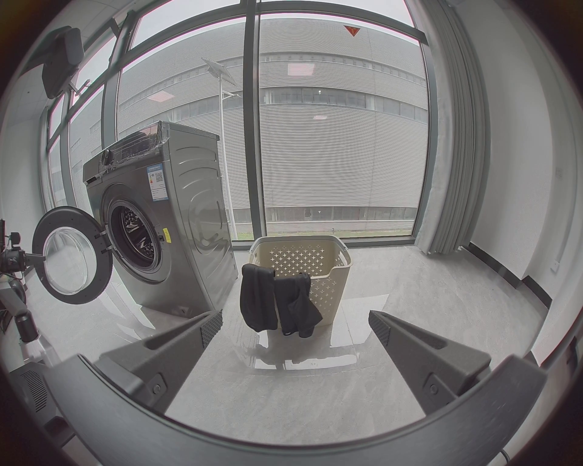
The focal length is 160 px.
pixel [224, 217] depth value: 31.2 inches.
depth reading for pixel [175, 228]: 17.3 inches.
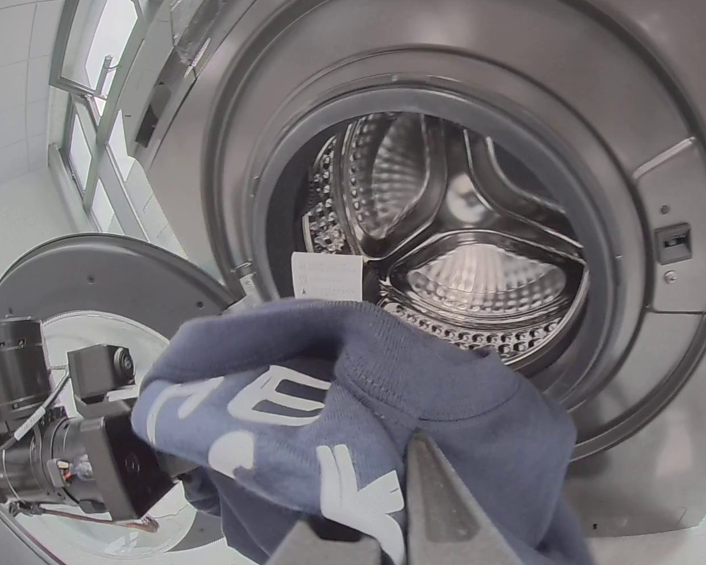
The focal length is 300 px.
the drum near [456, 234] depth value: 18.9 inches.
depth reading for pixel [461, 240]: 18.9 inches.
